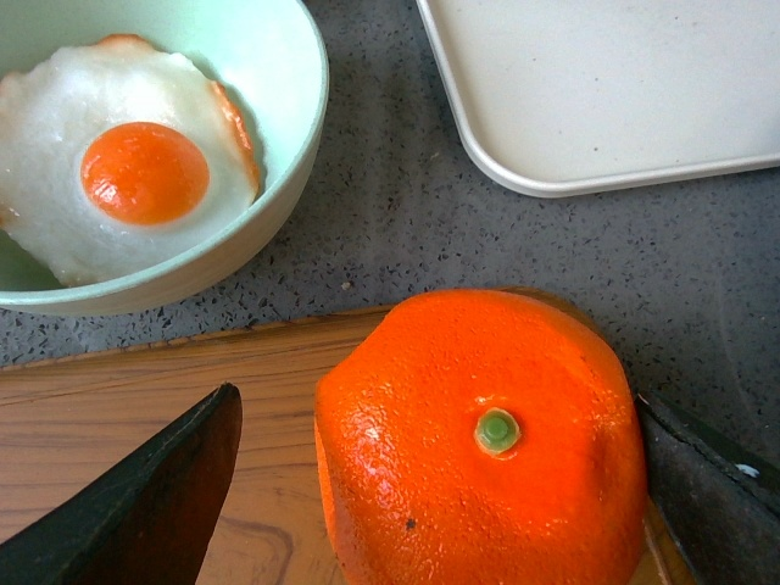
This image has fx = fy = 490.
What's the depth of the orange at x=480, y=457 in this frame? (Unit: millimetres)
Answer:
about 84 mm
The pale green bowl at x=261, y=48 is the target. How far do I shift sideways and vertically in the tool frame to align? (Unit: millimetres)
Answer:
52 mm left, then 61 mm up
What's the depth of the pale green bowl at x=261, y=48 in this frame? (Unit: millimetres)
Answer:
about 165 mm
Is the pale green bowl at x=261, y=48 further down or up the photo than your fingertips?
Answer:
up
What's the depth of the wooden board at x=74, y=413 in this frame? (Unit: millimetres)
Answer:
about 138 mm
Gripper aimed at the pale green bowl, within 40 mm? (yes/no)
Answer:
no
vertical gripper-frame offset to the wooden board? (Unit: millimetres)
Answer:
28 mm down
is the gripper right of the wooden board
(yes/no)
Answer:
yes
